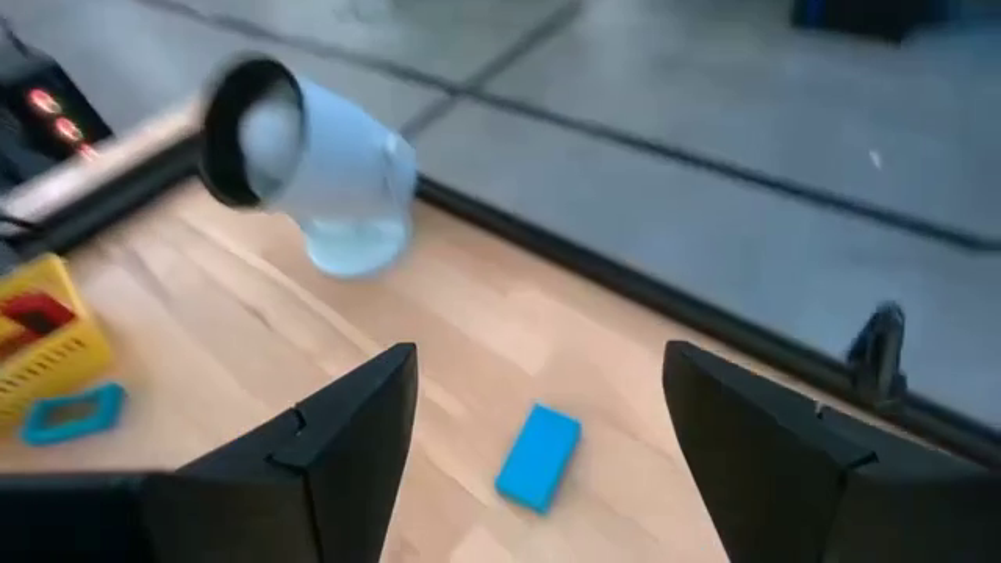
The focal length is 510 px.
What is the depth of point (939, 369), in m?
1.191
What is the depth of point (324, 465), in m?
0.063
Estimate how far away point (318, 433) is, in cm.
6.6
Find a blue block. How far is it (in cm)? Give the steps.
Location: (540, 454)
Opposite edges: (518, 502), (559, 413)
Apparent size = sqrt((559 - 518)^2 + (502 - 413)^2) = 98 px
Actual size: about 6.3 cm
Distance from the camera = focal length * actual size / apparent size = 510 * 6.3 / 98 = 32.8 cm
